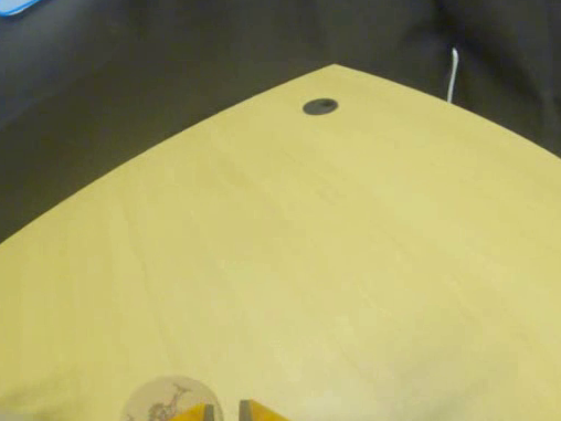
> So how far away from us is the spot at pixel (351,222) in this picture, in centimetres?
34.8 centimetres.
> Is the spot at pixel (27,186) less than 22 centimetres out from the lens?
No
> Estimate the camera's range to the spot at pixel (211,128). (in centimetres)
Estimated at 61.2 centimetres.
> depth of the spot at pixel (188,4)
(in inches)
19.5 inches from the camera.
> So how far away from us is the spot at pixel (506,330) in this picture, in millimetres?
About 218 millimetres from the camera.
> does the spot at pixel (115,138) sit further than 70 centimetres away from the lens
No
